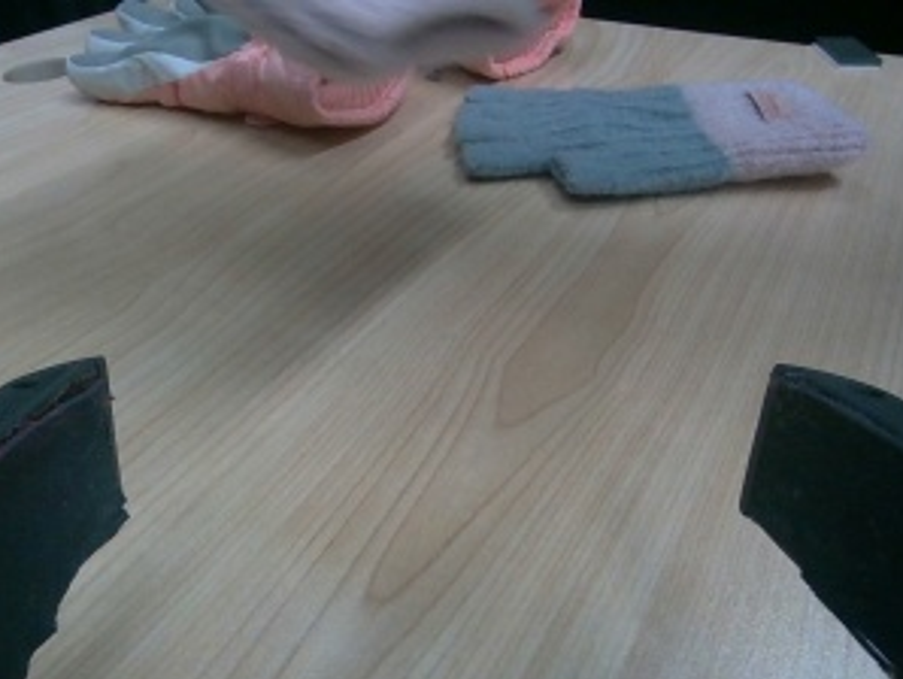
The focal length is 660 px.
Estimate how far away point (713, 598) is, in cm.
13.2
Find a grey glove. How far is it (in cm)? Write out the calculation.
Pixel: (619, 137)
Opposite edges: (456, 146), (865, 133)
Span in pixels = sqrt((865 - 456)**2 + (146 - 133)**2) = 409 px
True span ~ 15.9 cm
Depth = focal length * true span / span in pixels = 660 * 15.9 / 409 = 25.7 cm
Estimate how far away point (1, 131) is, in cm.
34.5
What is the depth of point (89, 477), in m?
0.086
